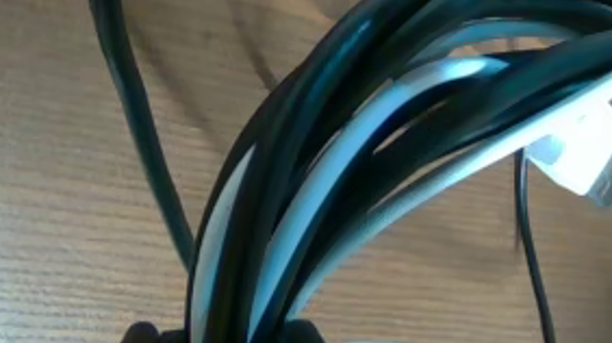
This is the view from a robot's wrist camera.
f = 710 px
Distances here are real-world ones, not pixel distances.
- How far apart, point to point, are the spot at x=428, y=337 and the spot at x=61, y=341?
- Just about 0.169 m.
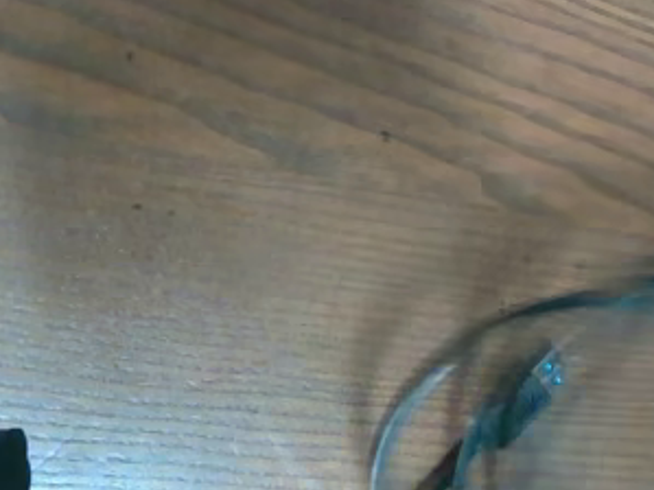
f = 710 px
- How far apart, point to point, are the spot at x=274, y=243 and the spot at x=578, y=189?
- Just about 0.125 m.
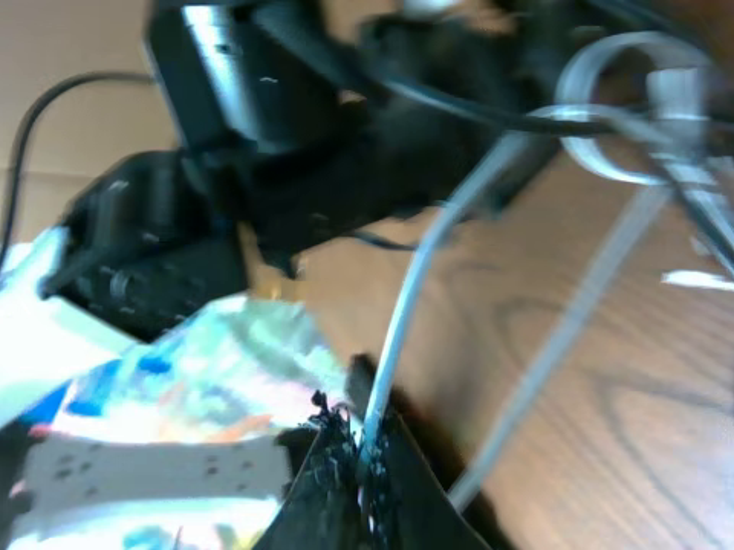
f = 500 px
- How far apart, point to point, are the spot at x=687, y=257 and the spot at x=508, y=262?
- Just about 0.151 m.
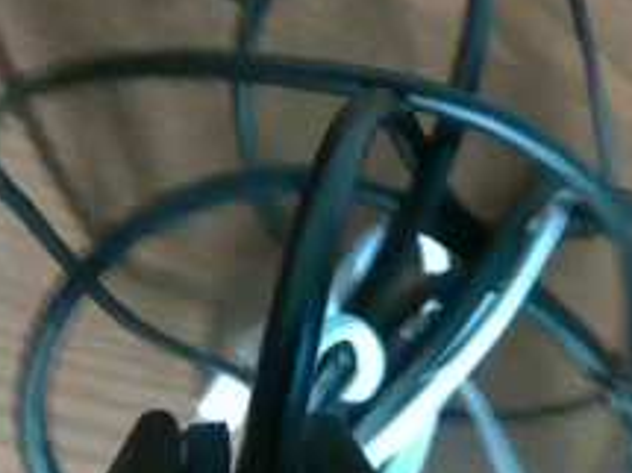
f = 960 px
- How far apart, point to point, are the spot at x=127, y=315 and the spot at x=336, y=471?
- Just about 0.205 m.
